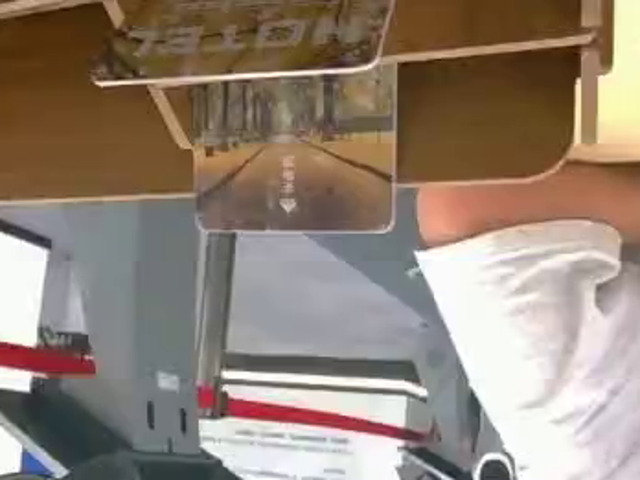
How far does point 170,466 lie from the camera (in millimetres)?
1265

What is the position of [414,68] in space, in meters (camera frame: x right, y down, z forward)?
(0.023, -0.041, 0.205)

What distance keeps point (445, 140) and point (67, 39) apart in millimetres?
116

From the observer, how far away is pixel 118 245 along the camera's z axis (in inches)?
52.75

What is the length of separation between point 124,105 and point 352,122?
0.070 metres

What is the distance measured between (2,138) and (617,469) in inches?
18.69

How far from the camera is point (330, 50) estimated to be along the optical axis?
14.3cm

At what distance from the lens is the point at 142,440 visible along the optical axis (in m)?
1.242

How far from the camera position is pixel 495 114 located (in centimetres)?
19.6

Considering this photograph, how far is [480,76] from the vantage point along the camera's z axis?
200 mm

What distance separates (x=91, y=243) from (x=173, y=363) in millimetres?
257

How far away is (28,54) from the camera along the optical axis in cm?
23.7

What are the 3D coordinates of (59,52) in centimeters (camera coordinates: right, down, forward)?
(-7.7, -5.5, 23.4)

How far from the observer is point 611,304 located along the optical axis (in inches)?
22.14

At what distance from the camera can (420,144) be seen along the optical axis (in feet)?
0.653

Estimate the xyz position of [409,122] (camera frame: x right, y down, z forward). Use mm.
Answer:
(21, -28, 201)

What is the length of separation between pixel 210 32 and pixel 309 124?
4.9 cm
